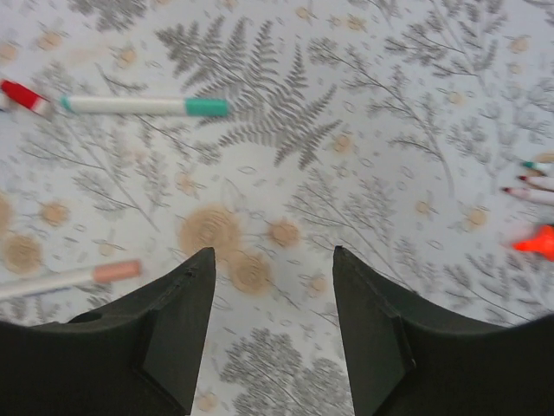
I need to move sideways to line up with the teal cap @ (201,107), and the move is 5.5 cm left.
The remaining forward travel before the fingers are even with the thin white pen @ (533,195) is 9.0 cm.
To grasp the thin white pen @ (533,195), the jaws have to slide right.
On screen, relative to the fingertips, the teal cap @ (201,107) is higher.
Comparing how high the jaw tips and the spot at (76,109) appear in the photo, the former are lower.
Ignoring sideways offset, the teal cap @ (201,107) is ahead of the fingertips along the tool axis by 13.8 cm.
